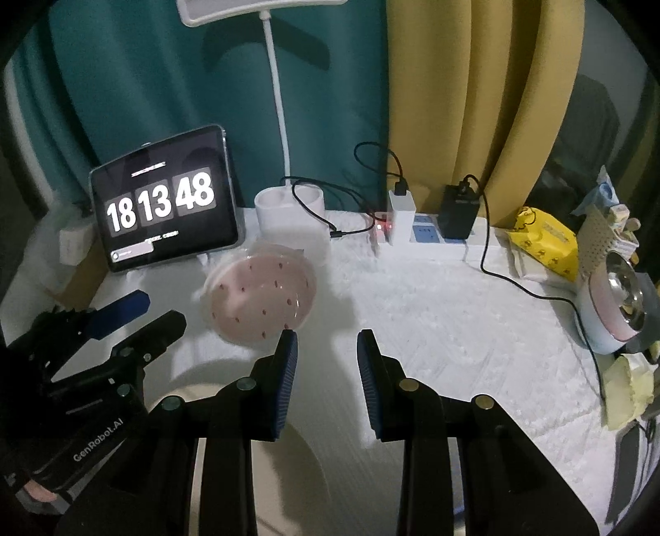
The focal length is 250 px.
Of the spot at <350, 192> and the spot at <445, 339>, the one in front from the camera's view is the spot at <445, 339>.
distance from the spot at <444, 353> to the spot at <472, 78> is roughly 32 centimetres
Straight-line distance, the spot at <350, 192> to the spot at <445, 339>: 25 centimetres.
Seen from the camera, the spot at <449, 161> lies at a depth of 27 centimetres.
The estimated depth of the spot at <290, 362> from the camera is 10 centimetres.
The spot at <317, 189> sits 33 centimetres from the camera.
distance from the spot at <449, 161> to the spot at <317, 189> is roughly 18 centimetres
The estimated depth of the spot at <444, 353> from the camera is 24 centimetres.
